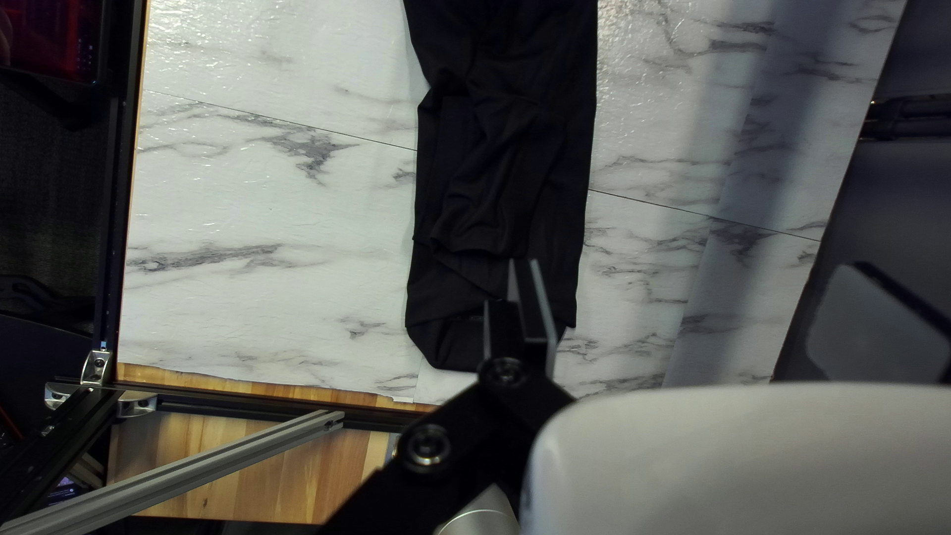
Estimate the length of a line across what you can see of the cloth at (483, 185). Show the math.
Physical span ~ 18.5 cm
Opposite edges: (416, 185), (587, 185)
Span in pixels = 587 - 416 = 171 px
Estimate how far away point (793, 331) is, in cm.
67.3
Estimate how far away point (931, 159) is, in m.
0.556
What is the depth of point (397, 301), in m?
0.567
